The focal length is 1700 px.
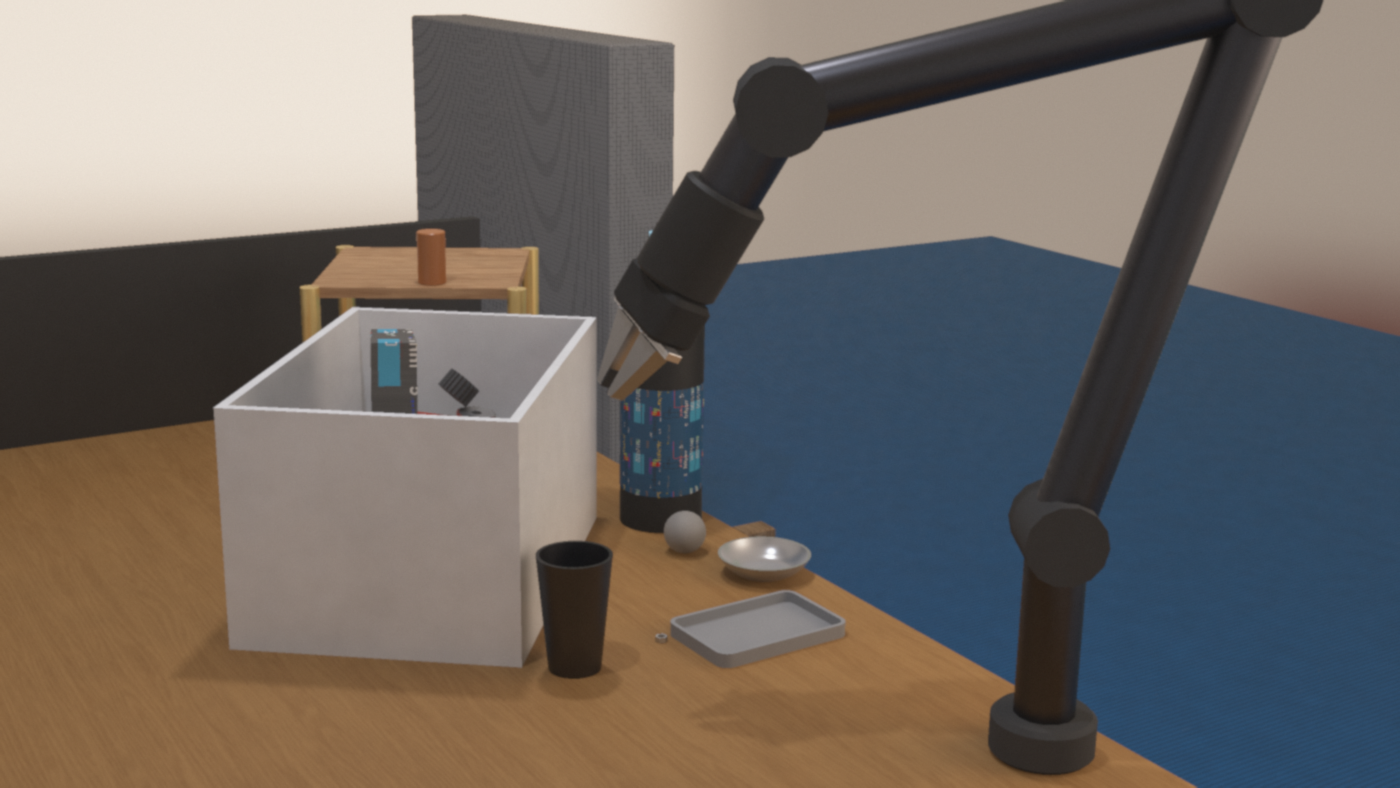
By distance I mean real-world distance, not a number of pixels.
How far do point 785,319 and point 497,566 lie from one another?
4.800 meters

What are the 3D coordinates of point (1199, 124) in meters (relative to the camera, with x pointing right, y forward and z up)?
(0.345, 1.171, 0.186)

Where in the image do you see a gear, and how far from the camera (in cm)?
(458, 387), 168.0 cm

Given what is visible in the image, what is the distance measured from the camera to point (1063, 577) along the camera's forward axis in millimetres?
1247

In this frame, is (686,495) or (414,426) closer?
(414,426)

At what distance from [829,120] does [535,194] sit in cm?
205.2

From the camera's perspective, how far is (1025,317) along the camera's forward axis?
6280 mm

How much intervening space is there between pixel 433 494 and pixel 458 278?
500mm

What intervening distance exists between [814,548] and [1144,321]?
2788 millimetres

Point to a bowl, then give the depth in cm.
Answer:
(764,558), 169.5 cm

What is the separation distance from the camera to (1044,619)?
126.9 cm

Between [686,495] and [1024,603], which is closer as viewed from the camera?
[1024,603]

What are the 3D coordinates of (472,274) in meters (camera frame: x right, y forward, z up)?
(-0.254, 1.894, 0.133)

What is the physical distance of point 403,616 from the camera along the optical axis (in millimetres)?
1455

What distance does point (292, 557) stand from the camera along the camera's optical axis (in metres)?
1.451

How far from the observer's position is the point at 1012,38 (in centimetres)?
114.6

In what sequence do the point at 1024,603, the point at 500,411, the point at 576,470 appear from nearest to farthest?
1. the point at 1024,603
2. the point at 576,470
3. the point at 500,411

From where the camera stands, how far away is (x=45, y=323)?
2.001 meters

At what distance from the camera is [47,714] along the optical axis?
53.46 inches
